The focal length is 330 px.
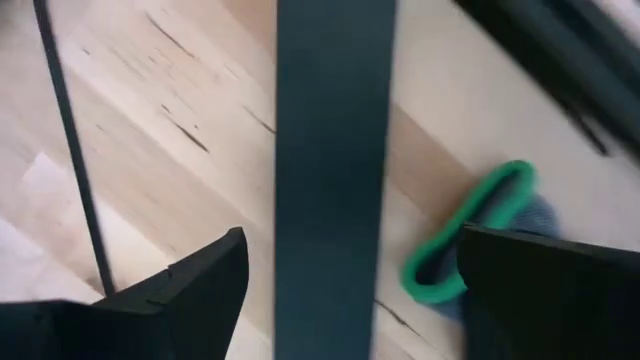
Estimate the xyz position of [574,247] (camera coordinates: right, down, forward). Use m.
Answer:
(0.052, 0.013, 0.065)

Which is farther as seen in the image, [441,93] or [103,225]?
[103,225]

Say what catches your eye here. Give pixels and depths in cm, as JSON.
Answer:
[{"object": "strip", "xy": [336, 150], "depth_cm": 14.9}, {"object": "cuff", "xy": [436, 292], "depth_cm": 13.6}]

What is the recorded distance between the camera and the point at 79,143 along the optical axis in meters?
0.158

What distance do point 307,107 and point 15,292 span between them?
0.187m

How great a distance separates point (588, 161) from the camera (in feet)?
0.467

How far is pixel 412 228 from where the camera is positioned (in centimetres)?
15.4

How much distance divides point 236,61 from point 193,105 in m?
0.029

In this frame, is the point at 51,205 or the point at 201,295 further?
the point at 51,205

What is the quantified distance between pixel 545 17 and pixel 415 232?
10.6 centimetres

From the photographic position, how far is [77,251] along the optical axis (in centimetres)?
16.8

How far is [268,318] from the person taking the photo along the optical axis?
0.167 m

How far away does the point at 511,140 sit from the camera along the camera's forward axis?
0.143 meters

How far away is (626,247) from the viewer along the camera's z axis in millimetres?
149

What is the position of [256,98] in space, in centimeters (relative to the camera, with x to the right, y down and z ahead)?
(-3.0, -3.8, 14.8)

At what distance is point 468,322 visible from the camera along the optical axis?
15.3 centimetres

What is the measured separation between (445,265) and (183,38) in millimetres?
156

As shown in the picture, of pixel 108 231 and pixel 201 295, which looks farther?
pixel 108 231
